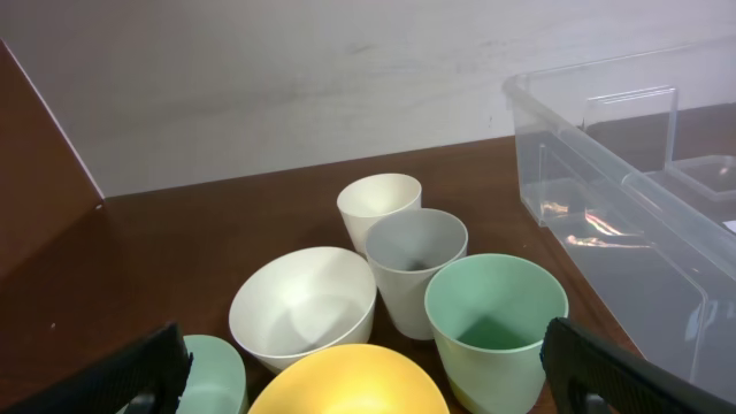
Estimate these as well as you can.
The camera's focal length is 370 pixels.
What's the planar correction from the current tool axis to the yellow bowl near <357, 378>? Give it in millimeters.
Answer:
left 8 mm and down 135 mm
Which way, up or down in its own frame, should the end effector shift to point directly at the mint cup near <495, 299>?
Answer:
down
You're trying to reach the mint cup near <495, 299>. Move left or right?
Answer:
right
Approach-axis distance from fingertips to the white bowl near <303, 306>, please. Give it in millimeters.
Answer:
203 mm
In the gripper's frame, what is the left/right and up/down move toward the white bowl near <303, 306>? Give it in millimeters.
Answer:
left 62 mm and down 165 mm
